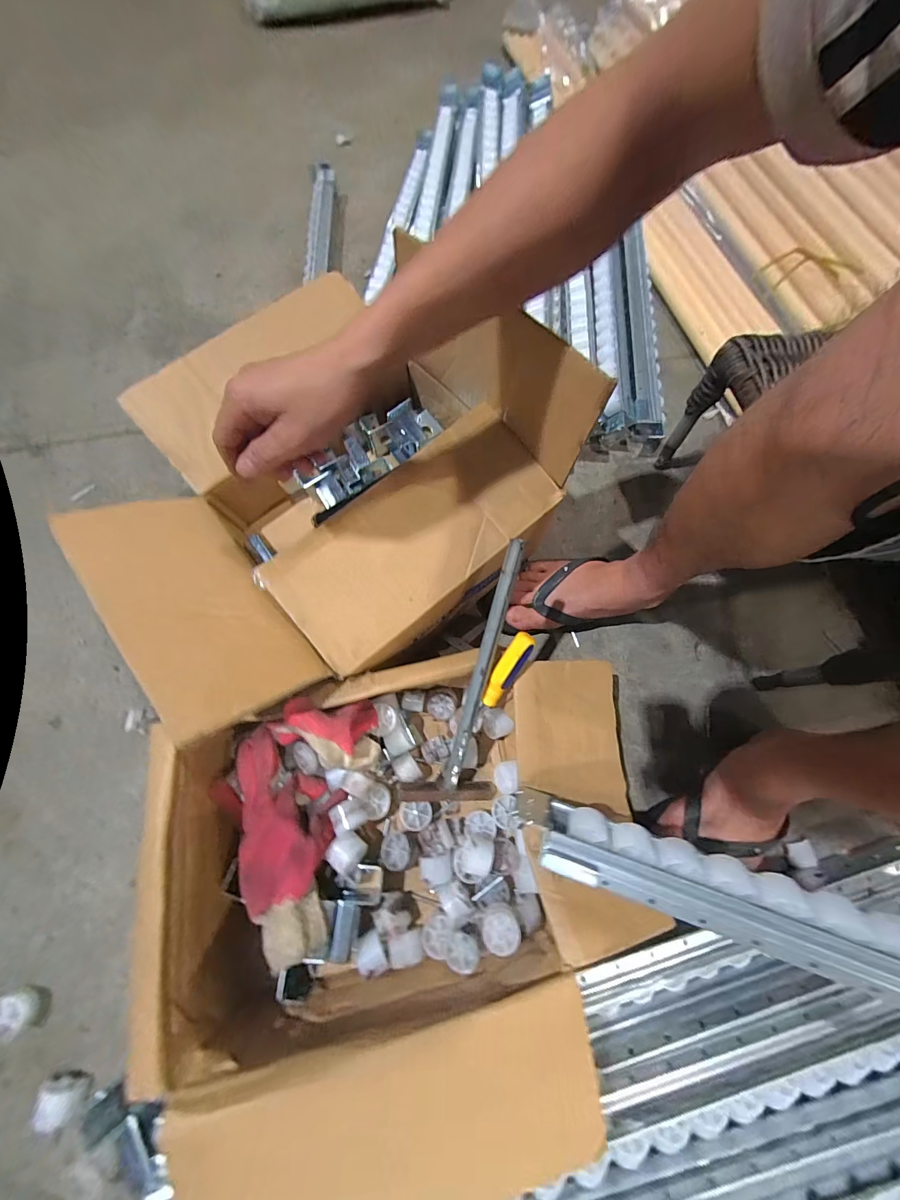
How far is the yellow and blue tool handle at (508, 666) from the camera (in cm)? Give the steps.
Edge pixels: (529, 634), (485, 707)
Real size ≈ 8.7 cm
Size in pixels = √((529 − 485)² + (707 − 634)²) = 85 px
Focal length ≈ 390 px
Depth = focal length × real size ÷ size in pixels = 390 × 8.7 ÷ 85 = 39.9 cm
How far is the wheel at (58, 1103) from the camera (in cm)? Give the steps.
Edge pixels: (54, 1074), (54, 1135)
Real size ≈ 5.7 cm
Size in pixels = 1135 − 1074 = 61 px
Depth = focal length × real size ÷ size in pixels = 390 × 5.7 ÷ 61 = 36.4 cm
